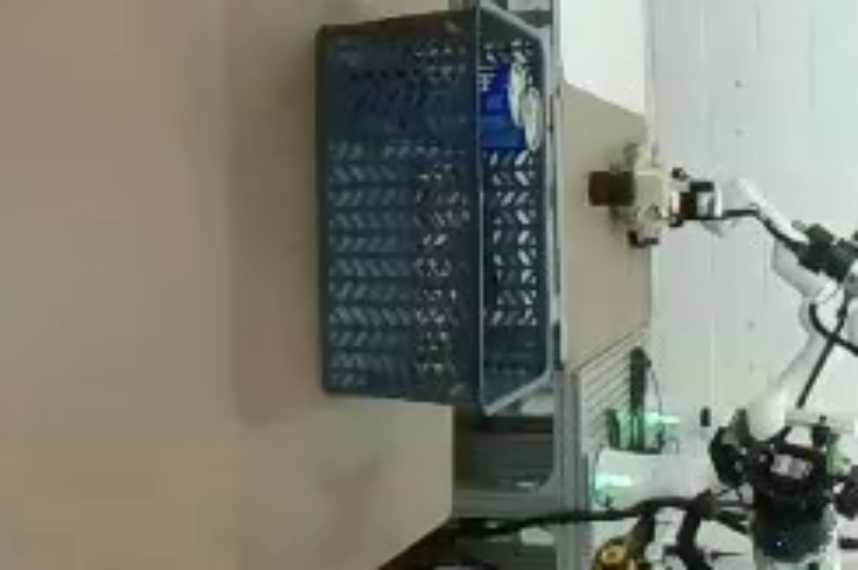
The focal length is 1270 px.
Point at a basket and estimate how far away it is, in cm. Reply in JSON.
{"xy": [432, 194], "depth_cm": 89.9}
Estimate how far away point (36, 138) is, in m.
0.61
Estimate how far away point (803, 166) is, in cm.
404.9
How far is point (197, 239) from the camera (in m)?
0.77
